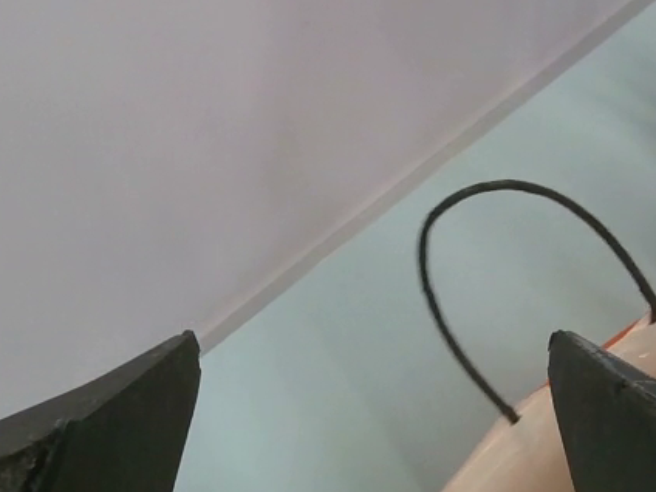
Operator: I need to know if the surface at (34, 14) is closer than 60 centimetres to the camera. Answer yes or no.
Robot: Yes
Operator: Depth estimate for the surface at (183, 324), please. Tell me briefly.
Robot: Maybe 66.6 centimetres.
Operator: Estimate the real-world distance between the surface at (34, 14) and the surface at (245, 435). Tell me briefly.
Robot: Just about 39.6 centimetres.
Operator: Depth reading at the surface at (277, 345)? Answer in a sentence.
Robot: It's about 63.4 centimetres away.
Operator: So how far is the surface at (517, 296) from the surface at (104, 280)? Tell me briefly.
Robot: Roughly 38.9 centimetres.
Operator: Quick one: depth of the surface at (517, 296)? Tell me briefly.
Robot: Around 55.5 centimetres.
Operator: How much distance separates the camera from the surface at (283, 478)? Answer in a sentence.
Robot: It's 55.4 centimetres away.
